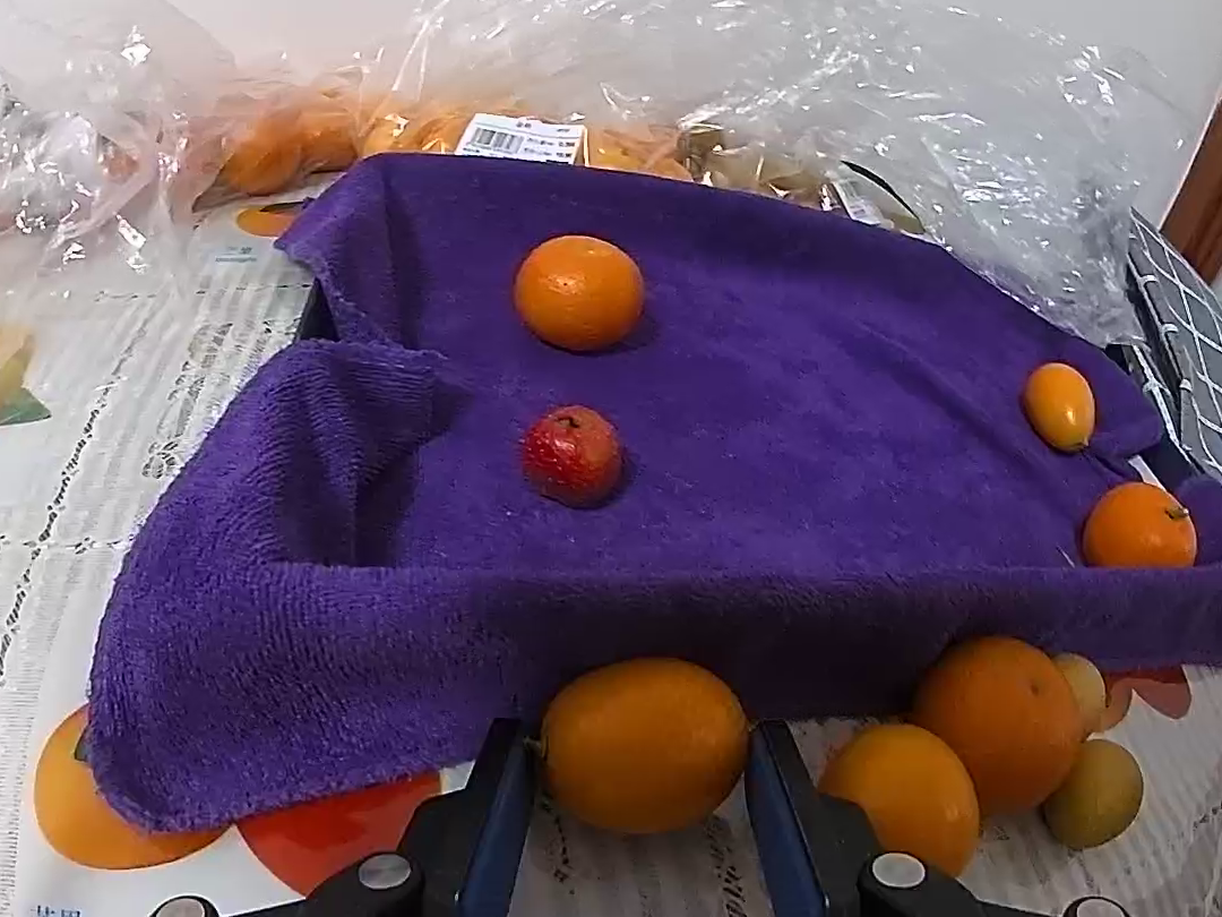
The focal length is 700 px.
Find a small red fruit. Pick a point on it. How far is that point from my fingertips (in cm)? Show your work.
Where the fingertips would meet: at (635, 742), depth ≈ 13.1 cm
Small red fruit: at (573, 452), depth ≈ 15.6 cm
Forward = object depth - fingertip depth = 15.6 - 13.1 = 2.5 cm
Right of the fingertips ≈ -1.4 cm
Down from the fingertips ≈ -5.9 cm
Straight-line distance = √(forward² + right² + down²) = √(2.5² + (-1.4)² + (-5.9)²) = 6.6 cm
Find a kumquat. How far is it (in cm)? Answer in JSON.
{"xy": [1059, 405], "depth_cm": 24.3}
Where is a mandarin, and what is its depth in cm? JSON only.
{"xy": [1139, 525], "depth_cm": 18.1}
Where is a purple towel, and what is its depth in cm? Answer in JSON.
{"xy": [820, 454], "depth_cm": 20.6}
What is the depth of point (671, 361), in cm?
21.8
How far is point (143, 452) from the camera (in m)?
0.151
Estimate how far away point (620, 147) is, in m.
0.286
